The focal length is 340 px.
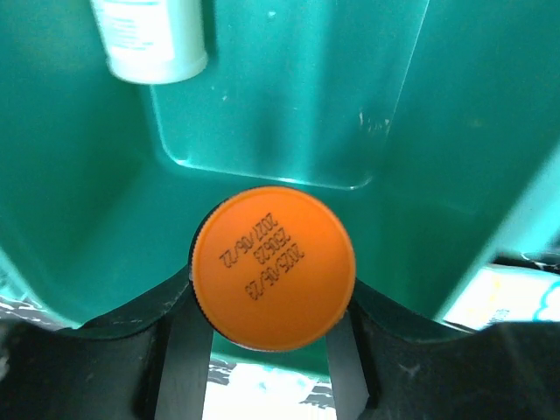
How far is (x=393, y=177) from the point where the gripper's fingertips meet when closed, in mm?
91

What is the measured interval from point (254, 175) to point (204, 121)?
0.160ft

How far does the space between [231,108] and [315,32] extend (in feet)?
0.21

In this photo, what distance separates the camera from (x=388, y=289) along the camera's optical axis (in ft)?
0.57

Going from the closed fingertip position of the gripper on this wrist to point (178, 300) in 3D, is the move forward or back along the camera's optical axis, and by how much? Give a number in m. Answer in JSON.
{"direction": "back", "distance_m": 0.060}

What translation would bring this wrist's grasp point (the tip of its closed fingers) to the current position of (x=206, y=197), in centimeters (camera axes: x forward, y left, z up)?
(7.3, 4.2, 2.9)

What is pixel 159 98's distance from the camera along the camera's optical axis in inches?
8.15

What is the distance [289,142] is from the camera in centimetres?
21.3

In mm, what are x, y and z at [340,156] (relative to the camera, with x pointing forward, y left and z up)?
(214, -42, 35)

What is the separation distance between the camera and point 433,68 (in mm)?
149

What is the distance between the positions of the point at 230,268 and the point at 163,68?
0.11 metres

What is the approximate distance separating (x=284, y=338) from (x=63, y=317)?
0.12 m

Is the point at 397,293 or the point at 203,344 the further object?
the point at 397,293

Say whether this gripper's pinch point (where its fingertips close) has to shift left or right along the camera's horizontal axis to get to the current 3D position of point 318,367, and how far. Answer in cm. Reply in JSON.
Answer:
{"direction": "right", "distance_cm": 2.1}

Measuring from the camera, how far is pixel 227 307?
0.255 ft

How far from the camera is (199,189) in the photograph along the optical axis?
22.7 centimetres

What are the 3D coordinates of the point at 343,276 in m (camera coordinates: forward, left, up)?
(0.082, -0.017, -0.015)

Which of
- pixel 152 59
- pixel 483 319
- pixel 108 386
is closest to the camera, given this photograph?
pixel 108 386

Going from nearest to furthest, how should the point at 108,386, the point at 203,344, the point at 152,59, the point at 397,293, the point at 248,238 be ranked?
1. the point at 108,386
2. the point at 248,238
3. the point at 203,344
4. the point at 152,59
5. the point at 397,293

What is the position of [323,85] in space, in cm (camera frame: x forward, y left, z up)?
(18.5, -2.7, 6.9)

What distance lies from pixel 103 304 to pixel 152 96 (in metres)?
0.12

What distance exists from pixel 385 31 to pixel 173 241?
0.15 meters

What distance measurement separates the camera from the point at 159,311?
0.08 m

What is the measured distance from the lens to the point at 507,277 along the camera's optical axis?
9.34 inches

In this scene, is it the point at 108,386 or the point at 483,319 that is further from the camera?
the point at 483,319

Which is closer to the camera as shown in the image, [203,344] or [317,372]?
[203,344]

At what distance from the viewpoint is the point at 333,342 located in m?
0.11
